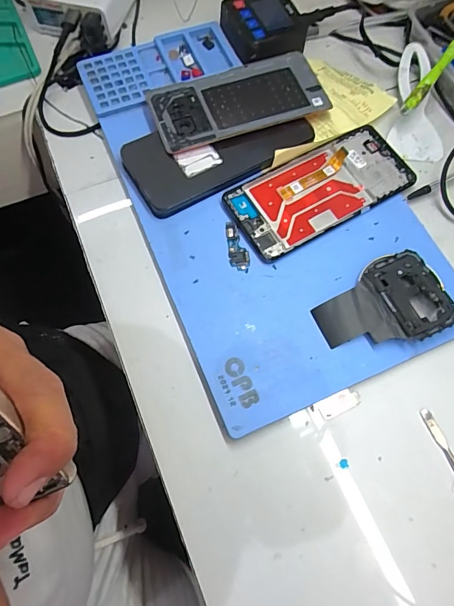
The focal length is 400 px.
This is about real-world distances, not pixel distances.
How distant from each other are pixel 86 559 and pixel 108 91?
0.412 meters

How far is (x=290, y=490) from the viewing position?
0.912 ft

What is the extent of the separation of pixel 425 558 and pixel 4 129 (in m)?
0.505

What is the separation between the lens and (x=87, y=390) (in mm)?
378

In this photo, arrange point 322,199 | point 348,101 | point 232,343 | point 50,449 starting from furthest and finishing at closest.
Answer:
point 348,101
point 322,199
point 232,343
point 50,449

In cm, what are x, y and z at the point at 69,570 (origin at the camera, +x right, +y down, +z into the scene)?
(-11.8, 20.0, 30.2)

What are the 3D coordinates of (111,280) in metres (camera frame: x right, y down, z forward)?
(-0.095, -0.019, 0.332)

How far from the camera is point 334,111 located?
0.386 meters

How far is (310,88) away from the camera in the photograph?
15.09 inches

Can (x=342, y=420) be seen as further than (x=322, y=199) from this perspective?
No

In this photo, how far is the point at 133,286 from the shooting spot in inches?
12.99

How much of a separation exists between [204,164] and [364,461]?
0.267m

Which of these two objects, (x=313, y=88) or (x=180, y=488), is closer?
(x=180, y=488)

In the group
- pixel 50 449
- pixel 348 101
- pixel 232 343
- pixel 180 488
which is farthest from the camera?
pixel 348 101

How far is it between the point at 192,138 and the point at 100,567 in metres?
0.404

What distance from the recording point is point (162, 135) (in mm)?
354

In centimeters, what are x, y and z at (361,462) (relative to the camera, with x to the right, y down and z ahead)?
(9.5, 11.2, 28.4)

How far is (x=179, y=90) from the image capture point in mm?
372

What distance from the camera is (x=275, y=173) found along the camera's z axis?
1.172 feet

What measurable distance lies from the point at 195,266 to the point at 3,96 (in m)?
0.273

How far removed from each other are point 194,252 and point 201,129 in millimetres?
115

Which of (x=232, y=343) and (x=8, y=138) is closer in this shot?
(x=232, y=343)

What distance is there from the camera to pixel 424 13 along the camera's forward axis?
0.420 metres
